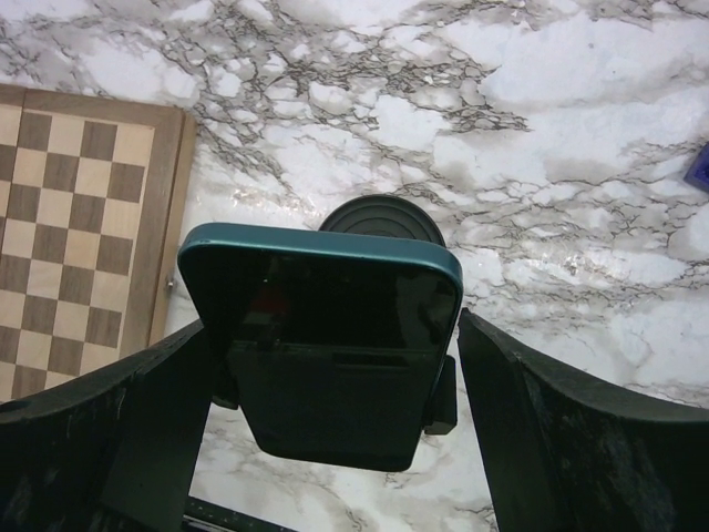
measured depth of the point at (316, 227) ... 369 millimeters
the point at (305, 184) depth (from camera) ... 370 millimeters
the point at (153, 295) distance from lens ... 360 millimeters
